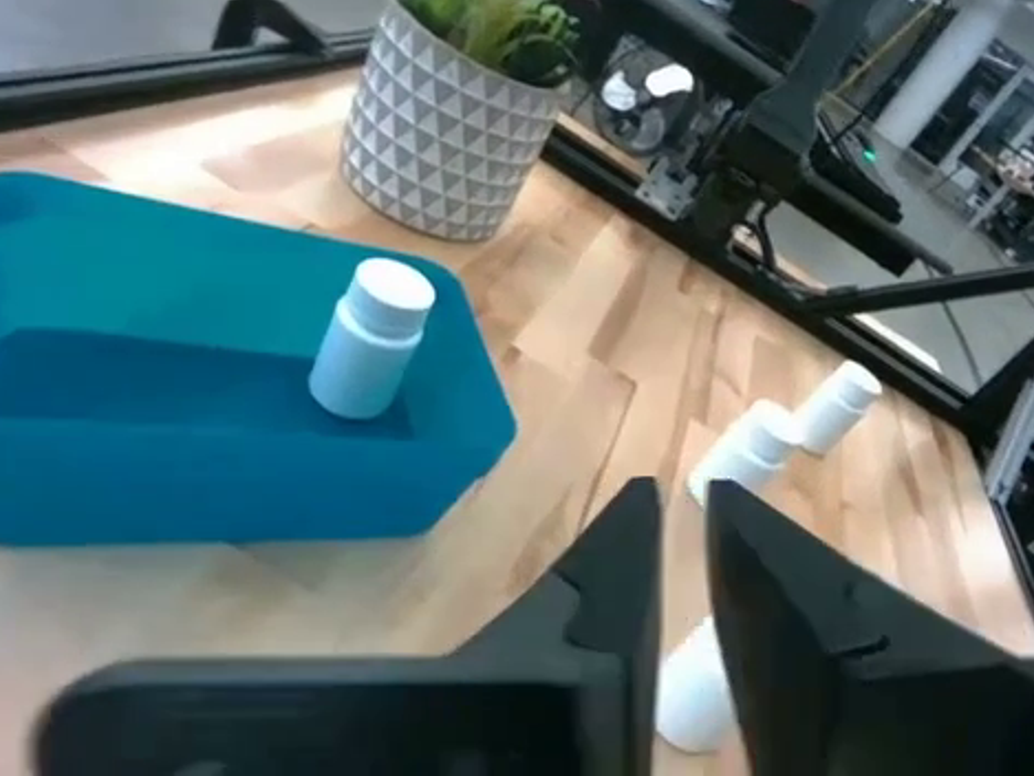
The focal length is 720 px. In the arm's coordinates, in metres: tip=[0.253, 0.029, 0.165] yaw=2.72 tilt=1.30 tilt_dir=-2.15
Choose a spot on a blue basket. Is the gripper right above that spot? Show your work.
Blue basket: pixel (162, 294)
Spot straight below the gripper: below the image
Error right in the image ≈ -0.148 m
Error up in the image ≈ 0.195 m
Image right, in the arm's axes = (cos(yaw), sin(yaw)) = (cos(2.72), sin(2.72)) = (-0.912, 0.409)
Image up, in the arm's axes = (-sin(yaw), cos(yaw)) = (-0.409, -0.912)
Move = error right × image right + error up × image up = -0.148 × (-0.912, 0.409) + 0.195 × (-0.409, -0.912) = (0.055, -0.238) m
Goal = tip + move = (0.253, 0.029) + (0.055, -0.238) = (0.308, -0.209) m
Length of the move = √(0.055² + (-0.238)²) = 0.244 m
Lined up (within 0.02 m)? 0.244 ≥ 0.02, so no
